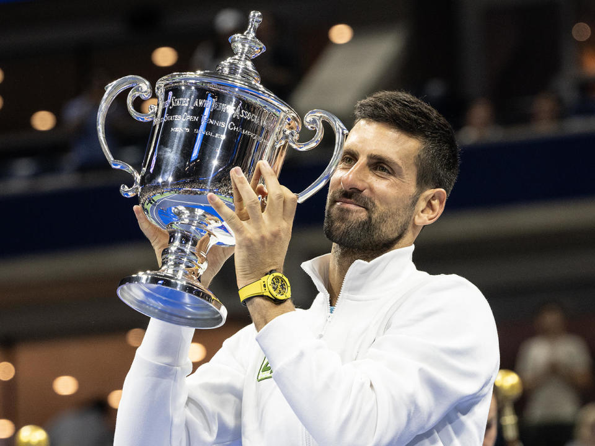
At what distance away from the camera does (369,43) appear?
69.2ft

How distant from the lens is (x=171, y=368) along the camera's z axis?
405 cm

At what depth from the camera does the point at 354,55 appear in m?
21.0

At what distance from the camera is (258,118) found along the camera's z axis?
3924 millimetres

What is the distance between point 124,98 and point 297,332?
15869 mm

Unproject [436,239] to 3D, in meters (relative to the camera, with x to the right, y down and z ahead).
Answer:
(1.22, 0.15, 15.48)

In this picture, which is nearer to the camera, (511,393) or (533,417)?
(511,393)

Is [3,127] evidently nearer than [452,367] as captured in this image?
No

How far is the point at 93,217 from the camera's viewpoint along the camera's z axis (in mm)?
14742

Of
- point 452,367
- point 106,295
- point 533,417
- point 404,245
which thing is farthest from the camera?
point 106,295

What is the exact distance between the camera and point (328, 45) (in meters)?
21.5

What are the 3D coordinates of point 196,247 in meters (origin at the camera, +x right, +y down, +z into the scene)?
(-0.23, 0.06, 4.01)

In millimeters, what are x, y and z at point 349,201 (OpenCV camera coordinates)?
(124, -51, 4180)

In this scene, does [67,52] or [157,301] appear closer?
[157,301]

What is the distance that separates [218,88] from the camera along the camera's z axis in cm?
386

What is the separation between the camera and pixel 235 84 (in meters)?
3.84

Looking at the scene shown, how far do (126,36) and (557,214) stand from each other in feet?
28.0

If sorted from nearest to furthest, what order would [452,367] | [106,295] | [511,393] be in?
[452,367] < [511,393] < [106,295]

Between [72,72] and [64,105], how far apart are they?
1.45 ft

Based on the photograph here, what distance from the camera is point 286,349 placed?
346cm

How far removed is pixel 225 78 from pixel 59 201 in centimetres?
1107

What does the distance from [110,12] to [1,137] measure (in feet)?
9.96

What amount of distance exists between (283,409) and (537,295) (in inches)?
498
